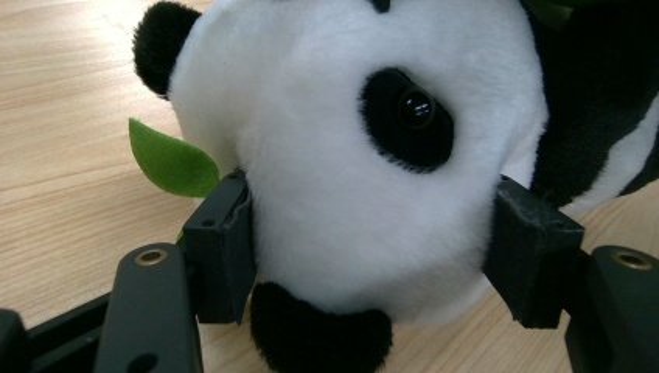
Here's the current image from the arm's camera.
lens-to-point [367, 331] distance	72 mm
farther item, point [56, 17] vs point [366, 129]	point [56, 17]
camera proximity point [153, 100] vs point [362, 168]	point [362, 168]
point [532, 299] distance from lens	65 mm
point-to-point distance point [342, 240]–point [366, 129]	23 mm
